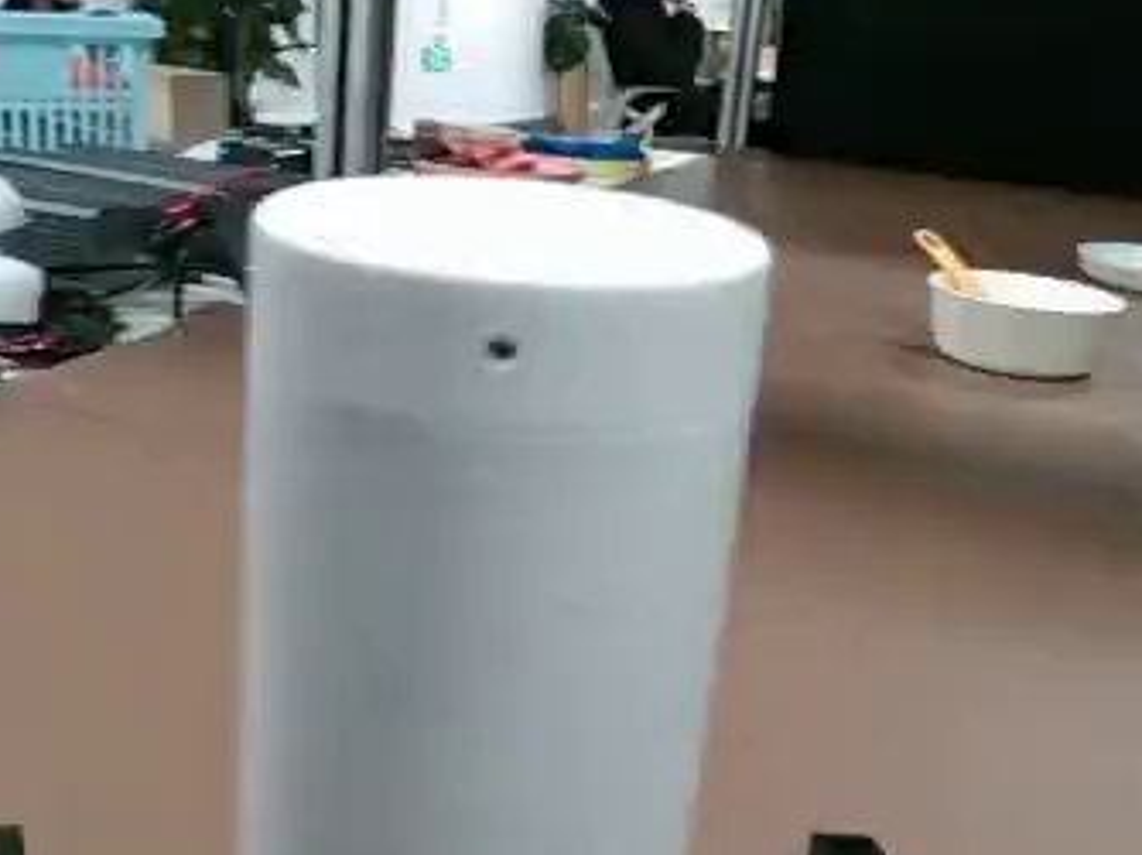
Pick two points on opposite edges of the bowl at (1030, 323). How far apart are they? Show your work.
Real size ≈ 10.3 cm
Opposite edges: (930, 313), (1103, 335)
Size in pixels = √((1103 - 930)² + (335 - 313)²) = 174 px
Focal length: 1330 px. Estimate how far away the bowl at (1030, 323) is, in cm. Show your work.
Distance = focal length · real size / size in pixels = 1330 · 10.3 / 174 = 78.7 cm
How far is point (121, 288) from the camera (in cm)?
86.3
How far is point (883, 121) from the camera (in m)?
1.893
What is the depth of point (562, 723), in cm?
14.2
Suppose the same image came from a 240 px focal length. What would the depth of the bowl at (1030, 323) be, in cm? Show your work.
Distance = focal length · real size / size in pixels = 240 · 10.3 / 174 = 14.2 cm
